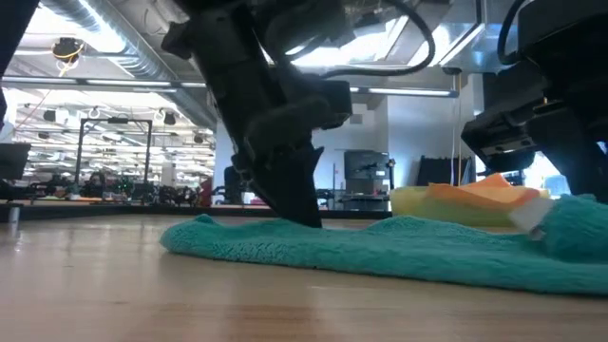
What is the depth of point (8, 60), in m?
0.378
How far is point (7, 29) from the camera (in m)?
0.363
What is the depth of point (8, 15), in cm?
35.8
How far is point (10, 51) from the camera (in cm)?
37.6
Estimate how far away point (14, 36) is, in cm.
37.2
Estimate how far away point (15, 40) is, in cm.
37.4
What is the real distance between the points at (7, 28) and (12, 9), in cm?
2.2
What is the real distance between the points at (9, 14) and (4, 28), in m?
0.017
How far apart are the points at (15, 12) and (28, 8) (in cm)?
1.5
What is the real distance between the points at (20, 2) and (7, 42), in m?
0.050
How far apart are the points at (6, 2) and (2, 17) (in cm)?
1.8
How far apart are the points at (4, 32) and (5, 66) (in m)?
0.040
